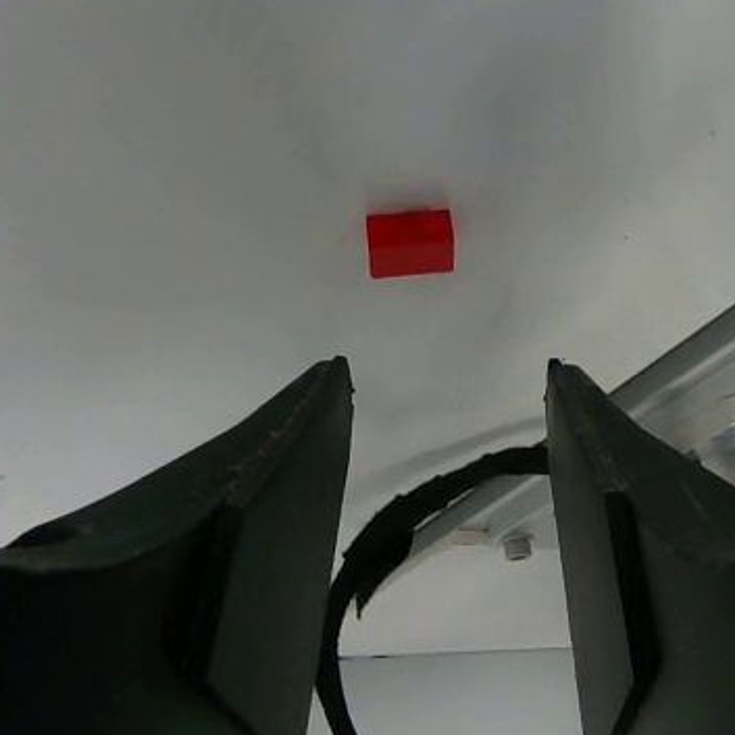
<question>How far must you still advance to be level with the red lego brick located at (407, 242)? Round it.</question>
<answer>2 centimetres</answer>
